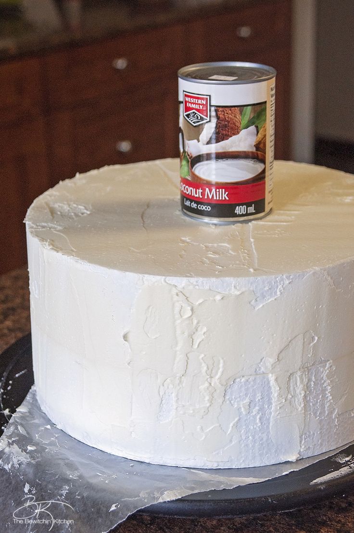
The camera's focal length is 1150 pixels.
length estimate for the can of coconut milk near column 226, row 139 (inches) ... 5
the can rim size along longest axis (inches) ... 3
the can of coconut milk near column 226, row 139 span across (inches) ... 3
